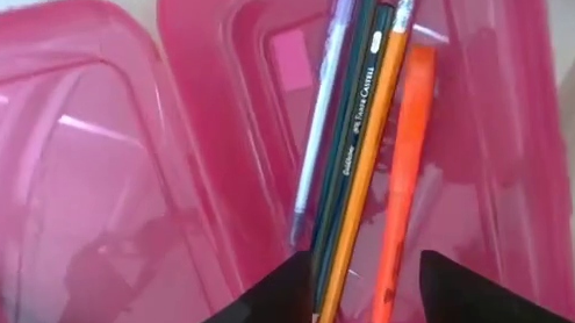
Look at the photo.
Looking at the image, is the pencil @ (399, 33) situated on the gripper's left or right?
right
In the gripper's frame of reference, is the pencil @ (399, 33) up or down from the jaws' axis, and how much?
up: 69 mm
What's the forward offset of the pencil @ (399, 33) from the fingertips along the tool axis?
about 72 mm
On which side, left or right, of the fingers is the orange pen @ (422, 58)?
right
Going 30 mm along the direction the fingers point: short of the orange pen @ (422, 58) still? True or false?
true
